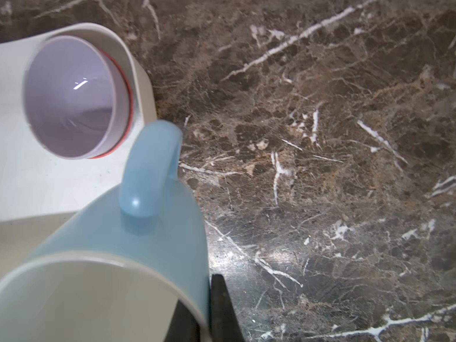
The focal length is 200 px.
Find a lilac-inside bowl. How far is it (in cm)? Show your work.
Pixel: (69, 97)
Endpoints: (23, 103), (129, 89)
Size in the image = √((129 − 23)² + (103 − 89)²) = 107 px
Physical size ≈ 11.6 cm
Depth = focal length × physical size / size in the image = 200 × 11.6 / 107 = 21.7 cm
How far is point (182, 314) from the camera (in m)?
0.068
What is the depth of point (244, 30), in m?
0.253
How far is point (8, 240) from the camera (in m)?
0.328
